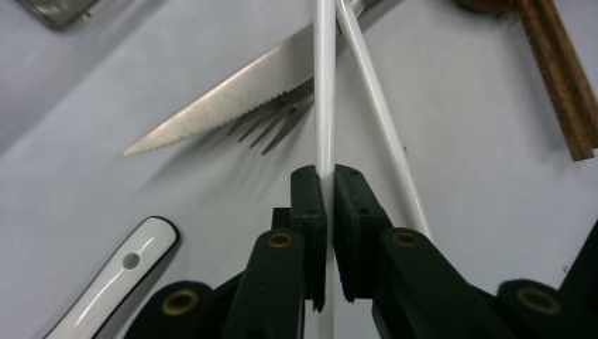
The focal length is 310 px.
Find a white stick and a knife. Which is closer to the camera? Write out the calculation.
White stick: at (350, 33), depth ≈ 11.5 cm
Knife: at (281, 69), depth ≈ 13.8 cm
Compare the depths: 11.5 < 13.8
Closer: white stick
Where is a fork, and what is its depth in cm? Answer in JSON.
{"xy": [287, 108], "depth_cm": 14.9}
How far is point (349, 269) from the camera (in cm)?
7.9
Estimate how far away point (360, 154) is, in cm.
15.0
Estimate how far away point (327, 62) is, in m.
0.094
